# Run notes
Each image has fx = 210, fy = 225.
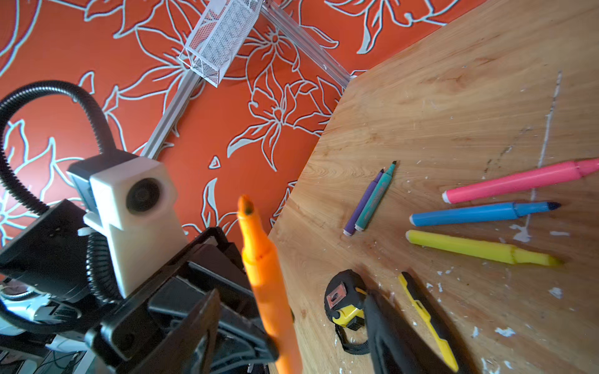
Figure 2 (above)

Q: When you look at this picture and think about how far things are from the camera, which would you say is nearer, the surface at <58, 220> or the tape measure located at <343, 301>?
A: The surface at <58, 220>
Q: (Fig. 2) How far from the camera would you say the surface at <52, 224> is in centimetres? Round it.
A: ~16 centimetres
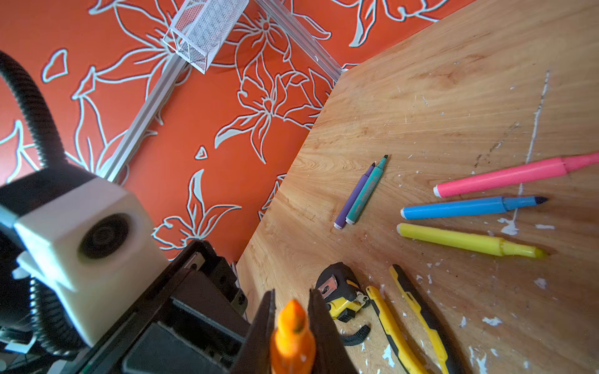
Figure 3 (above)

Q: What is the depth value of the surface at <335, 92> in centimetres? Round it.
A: ~70 centimetres
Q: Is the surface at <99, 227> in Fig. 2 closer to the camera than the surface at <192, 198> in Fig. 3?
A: Yes
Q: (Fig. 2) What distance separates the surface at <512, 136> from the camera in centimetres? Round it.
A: ~23 centimetres
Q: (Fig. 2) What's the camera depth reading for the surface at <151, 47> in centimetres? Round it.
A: ~59 centimetres
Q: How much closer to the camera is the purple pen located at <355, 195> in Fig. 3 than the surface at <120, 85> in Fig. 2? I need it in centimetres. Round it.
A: 22 centimetres
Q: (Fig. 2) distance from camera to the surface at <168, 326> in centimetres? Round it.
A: ~13 centimetres
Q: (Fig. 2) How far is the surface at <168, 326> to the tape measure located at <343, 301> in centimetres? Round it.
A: ~21 centimetres
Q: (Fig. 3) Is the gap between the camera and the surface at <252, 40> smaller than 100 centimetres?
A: Yes
